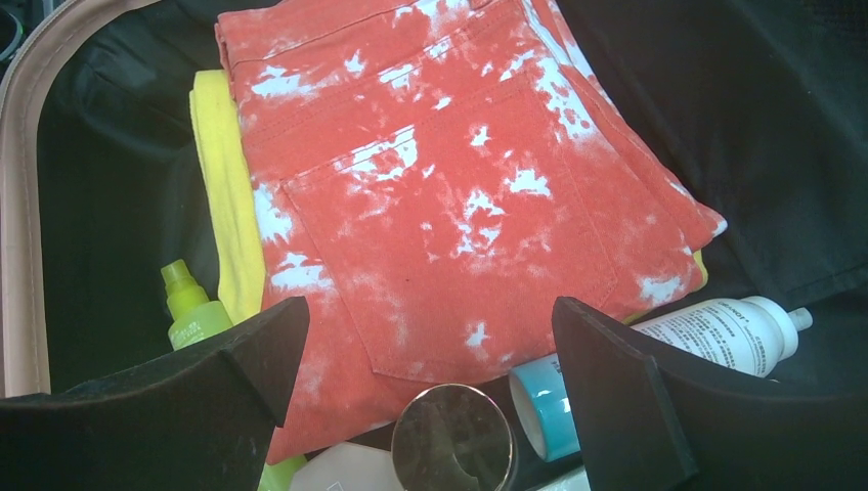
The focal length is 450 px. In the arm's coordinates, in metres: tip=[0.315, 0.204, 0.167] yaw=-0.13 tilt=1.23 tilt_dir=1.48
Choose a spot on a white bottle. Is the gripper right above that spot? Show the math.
White bottle: at (739, 332)
Spot straight below the gripper: (445, 340)
Offset right in the picture: about 0.138 m
Offset up in the picture: about 0.000 m
Picture right, in the arm's axes = (cos(yaw), sin(yaw)) = (cos(-0.13), sin(-0.13)) = (0.992, -0.130)
Picture up, in the arm's axes = (-sin(yaw), cos(yaw)) = (0.130, 0.992)
Move = offset right * picture right + offset up * picture up = 0.138 * (0.992, -0.130) + 0.000 * (0.130, 0.992) = (0.137, -0.018) m
Target = tip + move = (0.315, 0.204) + (0.137, -0.018) = (0.452, 0.186) m
Length of the move = sqrt(0.137^2 + (-0.018)^2) = 0.138 m
Lined up (within 0.02 m)? 0.138 >= 0.02, so no
